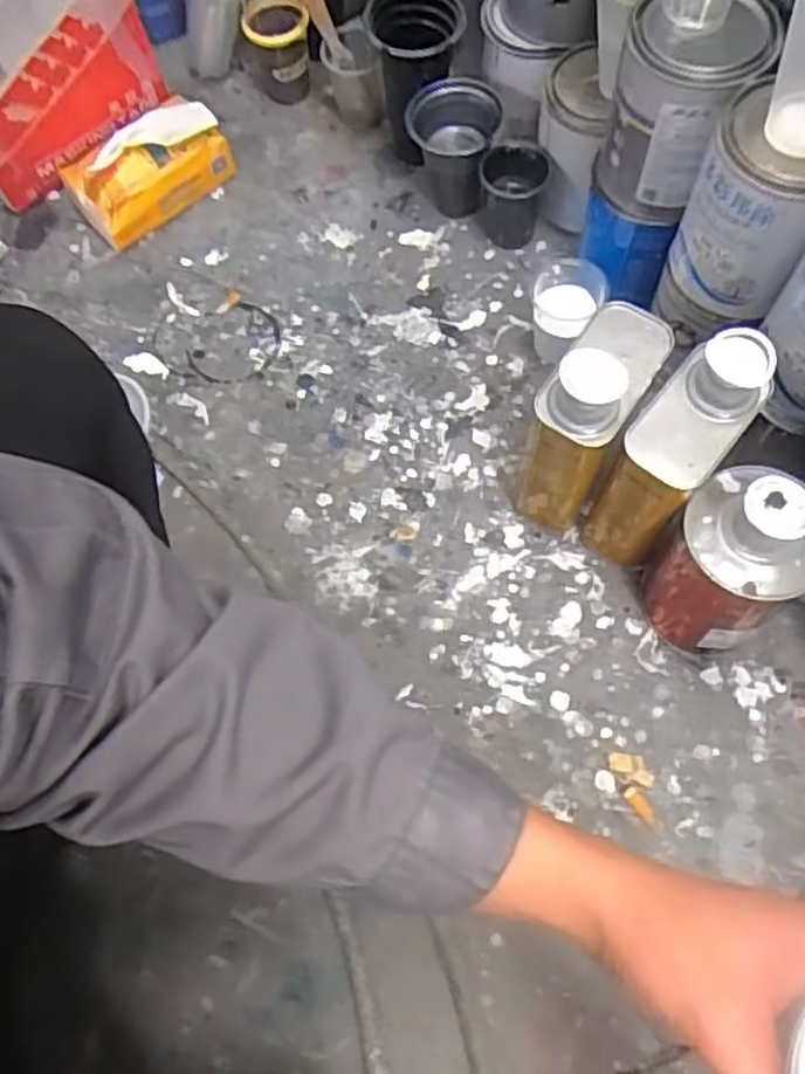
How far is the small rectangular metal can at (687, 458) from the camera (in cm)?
63.9
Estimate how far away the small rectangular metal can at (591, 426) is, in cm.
65.4
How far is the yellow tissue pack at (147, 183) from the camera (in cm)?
86.9
